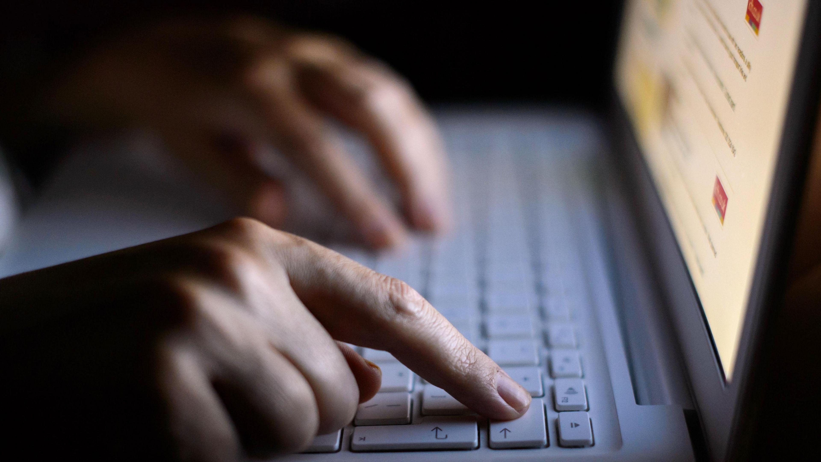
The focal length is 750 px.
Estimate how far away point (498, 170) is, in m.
0.411
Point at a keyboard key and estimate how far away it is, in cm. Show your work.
Location: (418, 435)
Edge pixels: (350, 440), (477, 431)
Apparent size = sqrt((477 - 350)^2 + (440 - 431)^2) = 127 px
True size: about 3.8 cm
Distance = focal length * true size / apparent size = 750 * 3.8 / 127 = 22.4 cm
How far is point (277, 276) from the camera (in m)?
0.214
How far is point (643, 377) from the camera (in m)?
0.257
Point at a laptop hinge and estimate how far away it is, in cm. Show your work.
Location: (640, 307)
Edge pixels: (606, 173), (667, 403)
Apparent size = sqrt((667 - 606)^2 + (403 - 173)^2) = 238 px
True size: about 9.0 cm
Distance = focal length * true size / apparent size = 750 * 9.0 / 238 = 28.4 cm
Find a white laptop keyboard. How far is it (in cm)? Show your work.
Location: (490, 311)
Edge pixels: (456, 449), (532, 155)
Apparent size = sqrt((532 - 456)^2 + (449 - 155)^2) = 304 px
True size: about 11.6 cm
Distance = focal length * true size / apparent size = 750 * 11.6 / 304 = 28.6 cm
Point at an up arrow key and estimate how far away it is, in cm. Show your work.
Location: (520, 429)
Edge pixels: (488, 443), (544, 419)
Apparent size = sqrt((544 - 488)^2 + (443 - 419)^2) = 61 px
True size: about 1.8 cm
Distance = focal length * true size / apparent size = 750 * 1.8 / 61 = 22.1 cm
